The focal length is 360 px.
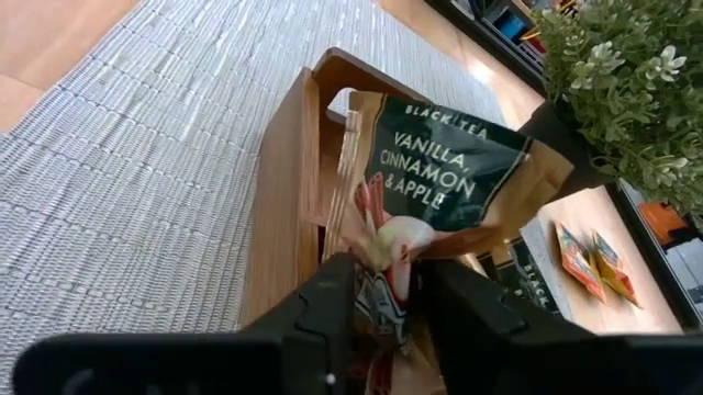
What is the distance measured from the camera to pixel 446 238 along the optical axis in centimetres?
8.4

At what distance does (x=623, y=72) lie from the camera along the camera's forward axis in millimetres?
212

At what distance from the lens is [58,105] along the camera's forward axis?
143mm

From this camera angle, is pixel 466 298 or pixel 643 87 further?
pixel 643 87

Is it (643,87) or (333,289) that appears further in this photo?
(643,87)

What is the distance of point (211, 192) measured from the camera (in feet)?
0.531

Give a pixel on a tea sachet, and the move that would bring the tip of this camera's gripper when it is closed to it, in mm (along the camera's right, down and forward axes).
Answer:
(441, 175), offset (11, -24, -23)

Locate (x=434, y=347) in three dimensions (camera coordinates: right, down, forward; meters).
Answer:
(0.021, 0.038, 0.091)

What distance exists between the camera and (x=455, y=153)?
0.086 m

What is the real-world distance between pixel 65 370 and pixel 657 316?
52.2 centimetres

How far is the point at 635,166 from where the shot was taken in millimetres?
225

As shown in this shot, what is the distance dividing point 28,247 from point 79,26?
0.374 ft

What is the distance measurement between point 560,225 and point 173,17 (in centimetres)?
37.9

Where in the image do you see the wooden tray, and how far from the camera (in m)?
(288, 209), 0.131 m

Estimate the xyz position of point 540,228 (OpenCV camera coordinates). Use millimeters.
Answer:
(180, 28, 339)

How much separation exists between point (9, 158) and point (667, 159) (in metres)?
0.321

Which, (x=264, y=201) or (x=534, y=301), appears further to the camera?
(x=264, y=201)

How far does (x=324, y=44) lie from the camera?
0.951 ft

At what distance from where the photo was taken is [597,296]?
1.042ft
